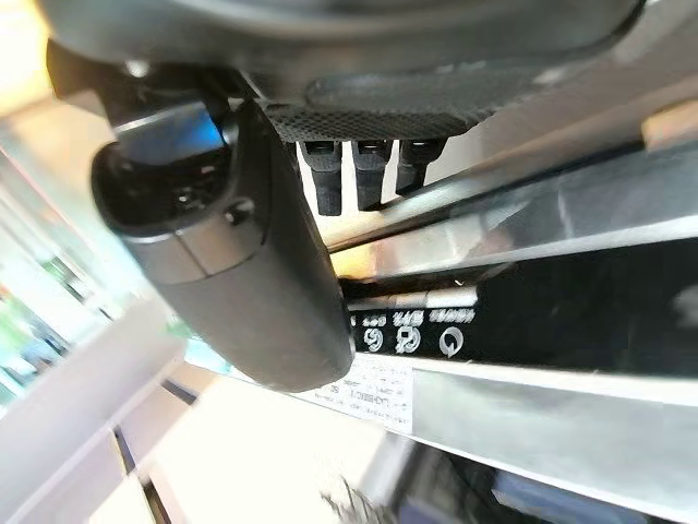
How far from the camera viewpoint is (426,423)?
125mm

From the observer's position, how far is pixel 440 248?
0.105 m

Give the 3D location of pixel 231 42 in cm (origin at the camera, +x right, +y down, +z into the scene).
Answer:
(-1.6, -3.1, 4.5)

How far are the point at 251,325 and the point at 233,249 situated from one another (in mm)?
22

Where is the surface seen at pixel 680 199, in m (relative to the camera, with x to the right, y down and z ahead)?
(0.063, -0.014, 0.062)

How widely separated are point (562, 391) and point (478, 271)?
0.133 feet

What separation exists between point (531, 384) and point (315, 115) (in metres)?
0.097

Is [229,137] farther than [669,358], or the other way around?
[669,358]

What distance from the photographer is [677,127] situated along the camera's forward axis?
61 millimetres

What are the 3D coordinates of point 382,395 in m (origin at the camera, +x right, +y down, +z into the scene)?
(0.013, 0.049, 0.130)

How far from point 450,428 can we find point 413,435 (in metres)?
0.014

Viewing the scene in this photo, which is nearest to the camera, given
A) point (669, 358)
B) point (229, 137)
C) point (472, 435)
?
point (229, 137)

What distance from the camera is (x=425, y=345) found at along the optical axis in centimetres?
13.0

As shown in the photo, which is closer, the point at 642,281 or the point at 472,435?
the point at 642,281

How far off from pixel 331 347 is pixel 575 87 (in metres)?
0.143

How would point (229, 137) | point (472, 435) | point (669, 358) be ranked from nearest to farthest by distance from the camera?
point (229, 137), point (669, 358), point (472, 435)

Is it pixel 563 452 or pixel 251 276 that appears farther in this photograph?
pixel 563 452

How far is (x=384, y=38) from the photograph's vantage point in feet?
0.146

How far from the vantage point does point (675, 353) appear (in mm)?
75

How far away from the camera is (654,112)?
0.208 feet

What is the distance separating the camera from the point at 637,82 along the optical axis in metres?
0.122

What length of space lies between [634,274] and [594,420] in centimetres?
4.2

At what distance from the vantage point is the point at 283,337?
80mm
